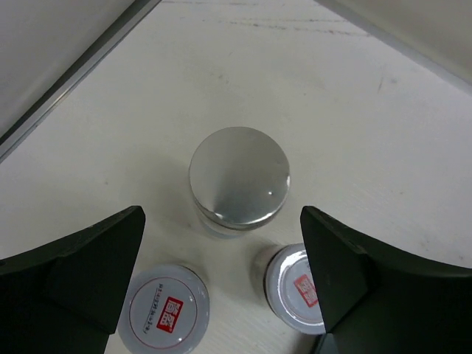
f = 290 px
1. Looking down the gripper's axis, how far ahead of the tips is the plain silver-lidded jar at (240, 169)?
Something like 0.024 metres.
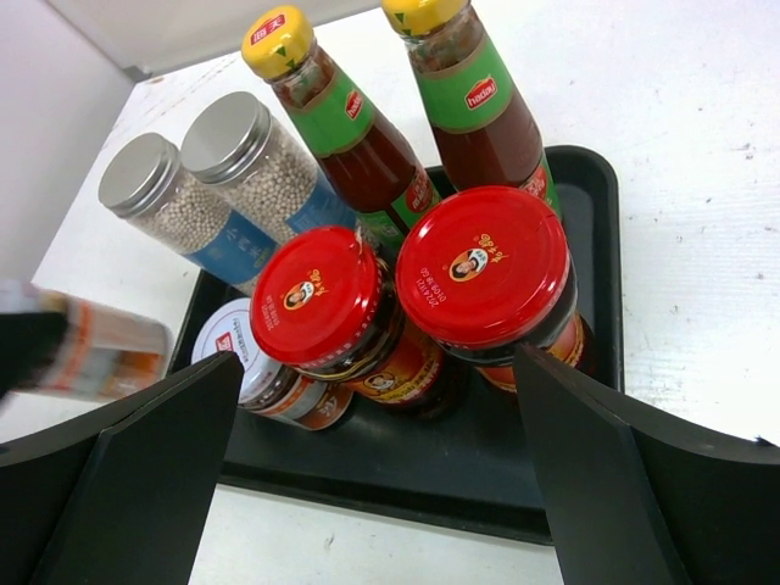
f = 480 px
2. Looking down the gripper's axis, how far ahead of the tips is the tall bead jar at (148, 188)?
Something like 0.153 metres.
